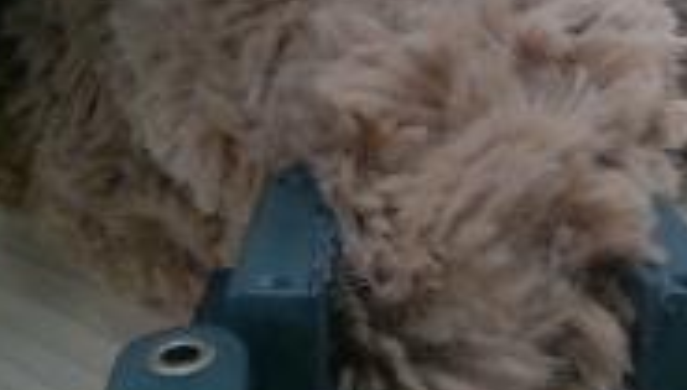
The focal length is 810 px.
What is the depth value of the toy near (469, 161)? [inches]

3.3

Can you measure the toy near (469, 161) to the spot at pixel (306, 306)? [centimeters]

2.4

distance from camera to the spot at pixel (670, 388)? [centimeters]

7.6

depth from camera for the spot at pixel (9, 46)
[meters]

0.170

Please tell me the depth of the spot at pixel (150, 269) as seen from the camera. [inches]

5.9

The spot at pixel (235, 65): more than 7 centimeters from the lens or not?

yes

